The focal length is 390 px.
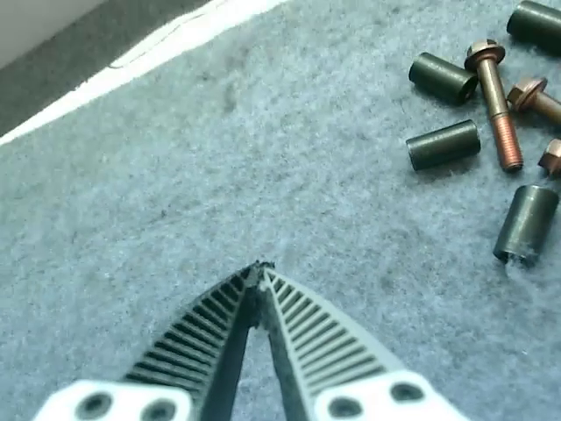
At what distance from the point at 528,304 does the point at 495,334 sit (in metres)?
0.020

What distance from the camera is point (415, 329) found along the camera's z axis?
0.192m

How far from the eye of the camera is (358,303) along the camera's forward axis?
20.7 cm

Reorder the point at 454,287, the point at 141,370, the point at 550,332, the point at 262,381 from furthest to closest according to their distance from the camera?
the point at 262,381, the point at 454,287, the point at 550,332, the point at 141,370

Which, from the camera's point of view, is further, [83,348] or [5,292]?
[5,292]

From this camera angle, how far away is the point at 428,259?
7.92 inches

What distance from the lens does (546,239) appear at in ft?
0.599

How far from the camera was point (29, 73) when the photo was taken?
1.483ft

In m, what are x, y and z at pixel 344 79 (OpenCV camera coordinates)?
(0.042, -0.087, 0.263)

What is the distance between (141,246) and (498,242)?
0.738 ft

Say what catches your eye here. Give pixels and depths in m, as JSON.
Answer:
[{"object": "bolt", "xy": [493, 97], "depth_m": 0.208}]

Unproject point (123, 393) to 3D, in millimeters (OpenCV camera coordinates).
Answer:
(-29, 33, 73)

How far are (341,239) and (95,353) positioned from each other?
18.3 centimetres

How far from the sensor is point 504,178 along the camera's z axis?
200 millimetres

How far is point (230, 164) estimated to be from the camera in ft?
0.911

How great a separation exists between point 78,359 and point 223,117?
0.647ft

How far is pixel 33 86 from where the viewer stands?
437 millimetres

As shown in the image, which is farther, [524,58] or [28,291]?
[28,291]
